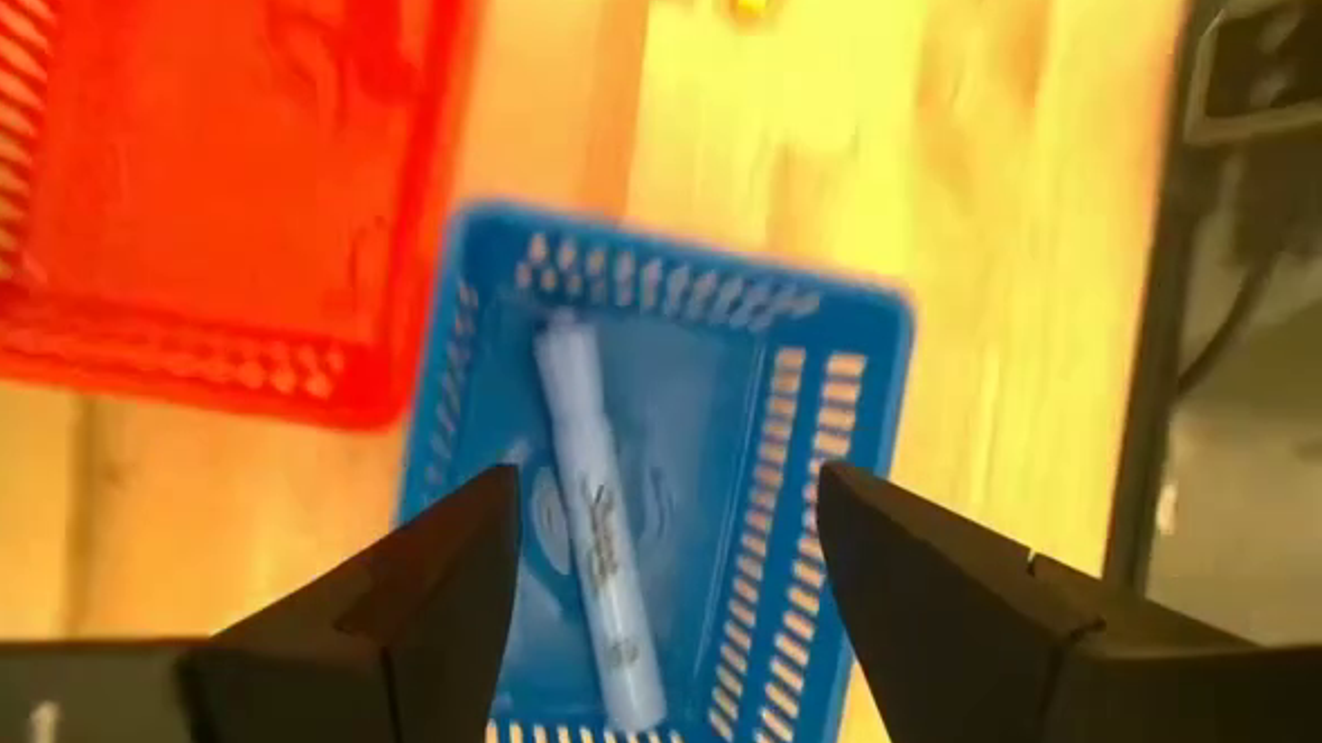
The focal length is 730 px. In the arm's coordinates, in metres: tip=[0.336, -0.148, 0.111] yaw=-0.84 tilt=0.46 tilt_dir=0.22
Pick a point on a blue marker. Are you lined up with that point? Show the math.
Blue marker: at (593, 521)
Where the gripper would land: (565, 458)
Offset right in the image ≈ 0.008 m
Offset up in the image ≈ -0.018 m
Image right, in the arm's axes = (cos(yaw), sin(yaw)) = (cos(-0.84), sin(-0.84)) = (0.667, -0.745)
Image up, in the arm's axes = (-sin(yaw), cos(yaw)) = (0.745, 0.667)
Move = offset right · image right + offset up · image up = 0.008 · (0.667, -0.745) + (-0.018) · (0.745, 0.667) = (-0.008, -0.018) m
Target = tip + move = (0.336, -0.148) + (-0.008, -0.018) = (0.328, -0.166) m
Length of the move = √((-0.008)² + (-0.018)²) = 0.01970 m
Lined up (within 0.02 m)? 0.01970 < 0.02, so yes
